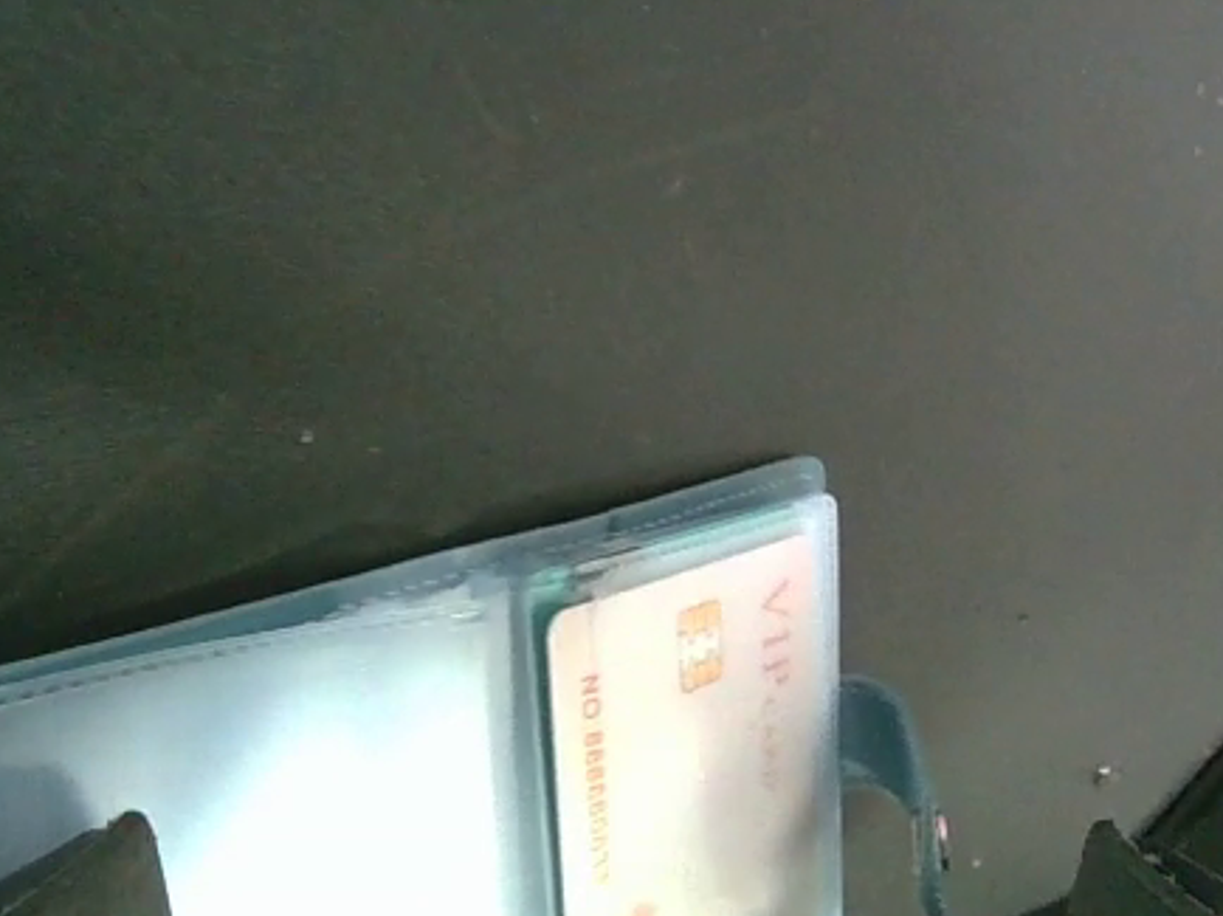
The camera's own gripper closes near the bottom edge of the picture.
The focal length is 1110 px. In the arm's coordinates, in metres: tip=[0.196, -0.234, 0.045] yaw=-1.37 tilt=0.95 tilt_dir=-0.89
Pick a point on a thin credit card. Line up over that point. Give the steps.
Thin credit card: pixel (686, 677)
Spot straight below the gripper: (379, 809)
Gap right in the picture ≈ 0.045 m
Gap up in the picture ≈ 0.008 m
Picture right, in the arm's axes = (cos(yaw), sin(yaw)) = (cos(-1.37), sin(-1.37)) = (0.199, -0.980)
Picture up, in the arm's axes = (-sin(yaw), cos(yaw)) = (0.980, 0.199)
Move = gap right × picture right + gap up × picture up = 0.045 × (0.199, -0.980) + 0.008 × (0.980, 0.199) = (0.017, -0.043) m
Goal = tip + move = (0.196, -0.234) + (0.017, -0.043) = (0.213, -0.277) m
Length of the move = √(0.017² + (-0.043)²) = 0.046 m
Lined up already (within 0.02 m)? 0.046 ≥ 0.02, so no
